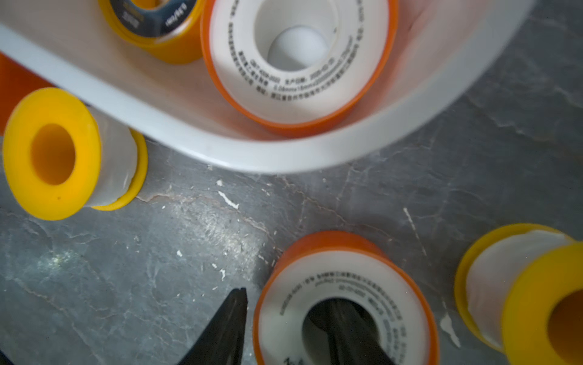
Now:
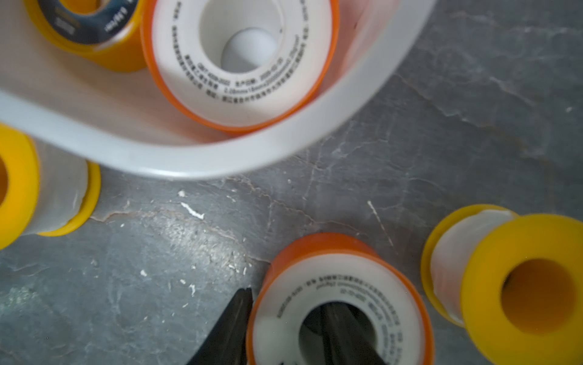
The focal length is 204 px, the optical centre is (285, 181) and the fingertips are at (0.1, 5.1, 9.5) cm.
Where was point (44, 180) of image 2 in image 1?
[103, 159]
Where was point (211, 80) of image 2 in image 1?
[262, 77]
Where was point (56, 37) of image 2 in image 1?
[122, 29]
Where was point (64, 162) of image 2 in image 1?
[120, 145]
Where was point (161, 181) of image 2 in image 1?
[201, 169]
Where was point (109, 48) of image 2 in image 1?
[167, 42]
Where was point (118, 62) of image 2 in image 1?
[174, 55]
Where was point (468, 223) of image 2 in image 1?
[514, 242]
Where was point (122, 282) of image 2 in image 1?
[160, 259]
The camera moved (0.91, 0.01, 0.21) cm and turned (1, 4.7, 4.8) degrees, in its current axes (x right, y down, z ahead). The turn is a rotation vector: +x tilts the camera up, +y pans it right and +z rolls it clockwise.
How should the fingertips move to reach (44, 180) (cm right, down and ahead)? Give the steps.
Same point in image 1: (103, 159)
Lens distortion: small
Corrected for the turn = (103, 159) rotated by (-1, -4.7, -4.8) degrees = (70, 178)
Shift in x = 70 − 44 = 26 px
Pixels from centre = 70 − 285 = -215 px
Depth = (focal length × move right − pixels from centre × move ahead) ÷ shift = (204 × 0.91 − (-215) × 0.21) ÷ 26 = (185.64 − (-45.15)) ÷ 26 = 230.79 ÷ 26 = 8.9 cm
Right of the camera = (x − centre x) × depth ÷ focal length = (44 − 285) × 8.9 ÷ 204 = -10.5 cm
Down from the camera = (y − centre y) × depth ÷ focal length = (180 − 181) × 8.9 ÷ 204 = 0.0 cm
Offset = (right, down, depth) − fingertips = (-10.5, 0.0, 8.9) − (0.1, 5.1, 9.5) = (-10.6, -5.1, -0.6) cm
Between the fingers? no
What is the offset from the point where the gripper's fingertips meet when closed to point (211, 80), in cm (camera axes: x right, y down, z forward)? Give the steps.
Same point in image 1: (262, 77)
Lens distortion: small
Corrected for the turn = (262, 77) rotated by (-1, -4.7, -4.8) degrees = (237, 83)
Shift in x = 237 − 211 = 26 px
Pixels from centre = 237 − 285 = -48 px
Depth = (focal length × move right − pixels from centre × move ahead) ÷ shift = (204 × 0.91 − (-48) × 0.21) ÷ 26 = (185.64 − (-10.08)) ÷ 26 = 195.72 ÷ 26 = 7.5 cm
Right of the camera ≈ -2.7 cm
Down from the camera ≈ -3.5 cm
Offset = (right, down, depth) − fingertips = (-2.7, -3.5, 7.5) − (0.1, 5.1, 9.5) = (-2.8, -8.6, -2.0) cm
Between the fingers? no
